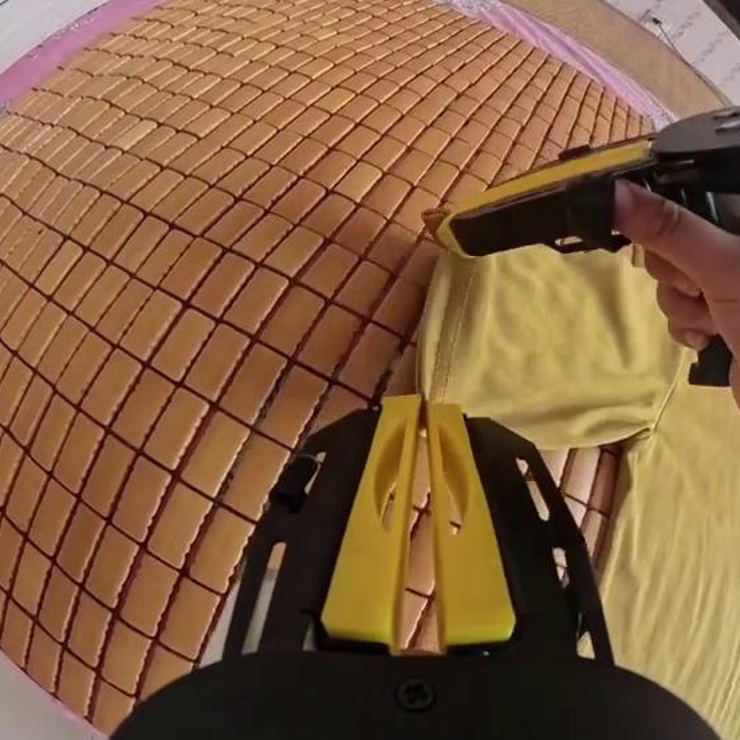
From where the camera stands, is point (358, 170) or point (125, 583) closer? point (125, 583)
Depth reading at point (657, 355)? about 10.8 in
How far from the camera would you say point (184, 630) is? about 6.4 in
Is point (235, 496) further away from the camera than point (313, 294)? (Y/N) N
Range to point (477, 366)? about 9.3 in
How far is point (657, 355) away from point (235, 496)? about 13.7 in
